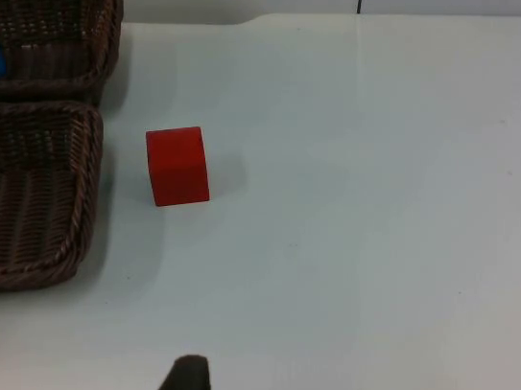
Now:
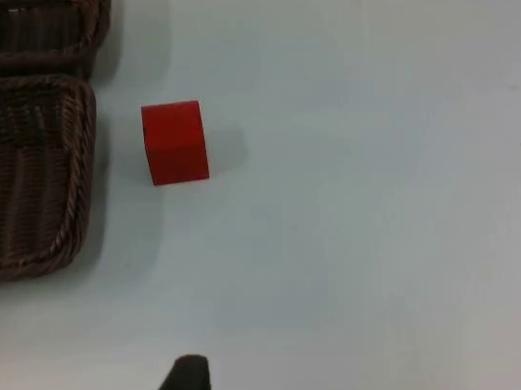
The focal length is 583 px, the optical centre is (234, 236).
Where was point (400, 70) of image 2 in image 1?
[392, 105]
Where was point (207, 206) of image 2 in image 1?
[207, 226]
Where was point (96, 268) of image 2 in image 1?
[98, 282]
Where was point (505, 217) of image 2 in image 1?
[494, 238]
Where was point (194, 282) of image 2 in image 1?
[193, 296]
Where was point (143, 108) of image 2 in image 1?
[148, 133]
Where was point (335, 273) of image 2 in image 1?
[330, 289]
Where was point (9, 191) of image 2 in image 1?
[16, 208]
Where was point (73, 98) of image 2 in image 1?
[81, 122]
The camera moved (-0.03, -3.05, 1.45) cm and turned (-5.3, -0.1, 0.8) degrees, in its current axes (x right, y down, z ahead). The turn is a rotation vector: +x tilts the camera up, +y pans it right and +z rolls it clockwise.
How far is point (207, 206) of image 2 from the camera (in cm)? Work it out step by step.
Same point in image 1: (207, 226)
Lens distortion: small
Corrected for the turn = (207, 226) rotated by (5.3, 0.1, -0.8) degrees = (207, 172)
Disparity in y = 172 - 206 = -34 px
Pixels from centre = 172 - 236 = -64 px
Depth = (focal length * move down - pixels from centre * move ahead) / disparity = (583 * (-3.05) - (-64) * 1.45) / (-34) = (-1778.15 - (-92.8)) / (-34) = -1685.35 / (-34) = 49.6 cm
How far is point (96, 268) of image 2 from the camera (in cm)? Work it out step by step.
Same point in image 1: (98, 282)
Lens distortion: small
Corrected for the turn = (98, 282) rotated by (5.3, 0.1, -0.8) degrees = (100, 230)
Disparity in y = 230 - 268 = -38 px
Pixels from centre = 230 - 236 = -6 px
Depth = (focal length * move down - pixels from centre * move ahead) / disparity = (583 * (-3.05) - (-6) * 1.45) / (-38) = (-1778.15 - (-8.7)) / (-38) = -1769.45 / (-38) = 46.6 cm
